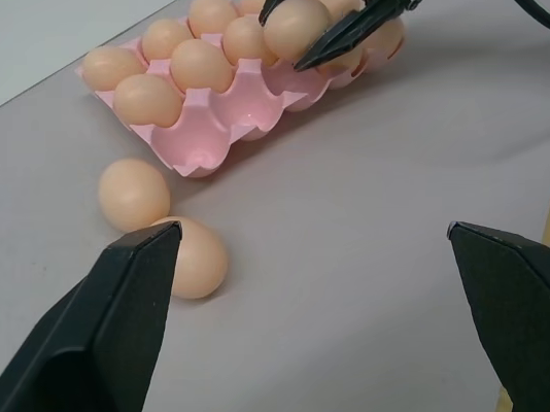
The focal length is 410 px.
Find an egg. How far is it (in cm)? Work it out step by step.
Pixel: (296, 25)
Edges: (271, 50), (318, 1)
Span in the image = √((318 - 271)² + (50 - 1)²) = 68 px
True span ≈ 4.3 cm
Distance = focal length · true span / span in the image = 410 · 4.3 / 68 = 25.9 cm
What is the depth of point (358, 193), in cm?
25.7
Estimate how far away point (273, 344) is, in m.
0.198
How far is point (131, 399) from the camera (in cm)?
7.0
